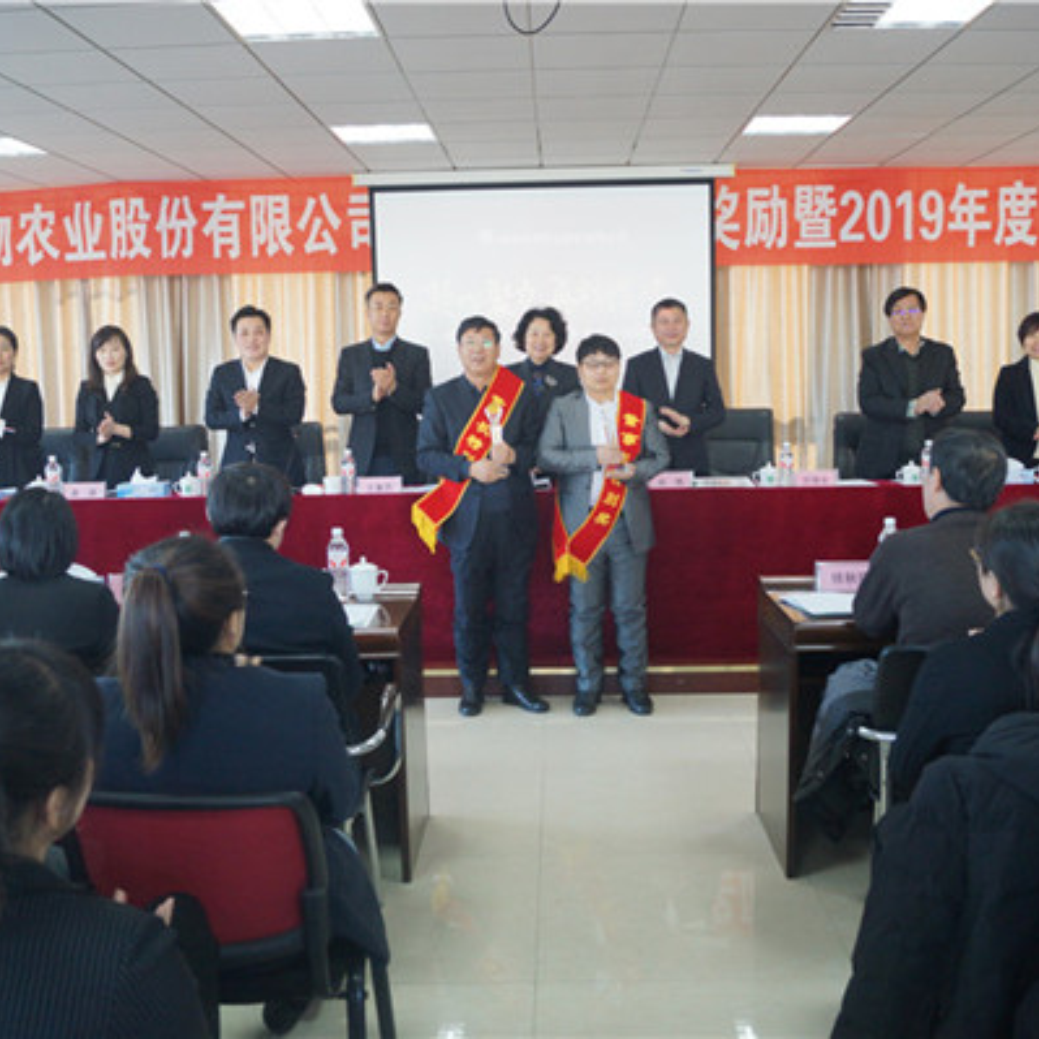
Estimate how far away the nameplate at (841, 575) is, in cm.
386.1
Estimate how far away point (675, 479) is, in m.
5.889
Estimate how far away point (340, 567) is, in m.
3.828
